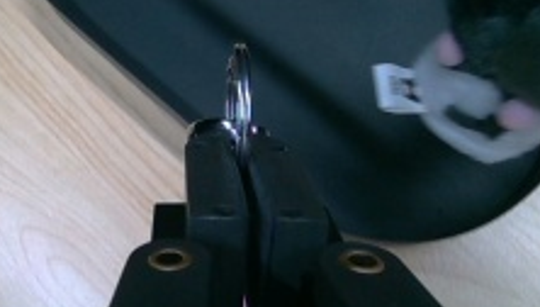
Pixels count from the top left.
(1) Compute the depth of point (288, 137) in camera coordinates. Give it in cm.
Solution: about 25.5 cm
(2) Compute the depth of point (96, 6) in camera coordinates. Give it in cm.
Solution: about 27.5 cm
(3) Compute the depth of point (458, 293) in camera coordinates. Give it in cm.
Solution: about 23.9 cm
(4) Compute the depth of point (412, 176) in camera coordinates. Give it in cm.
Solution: about 25.1 cm
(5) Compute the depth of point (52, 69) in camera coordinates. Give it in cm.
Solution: about 26.8 cm
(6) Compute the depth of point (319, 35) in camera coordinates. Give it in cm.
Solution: about 26.7 cm
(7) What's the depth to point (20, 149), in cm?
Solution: about 25.8 cm
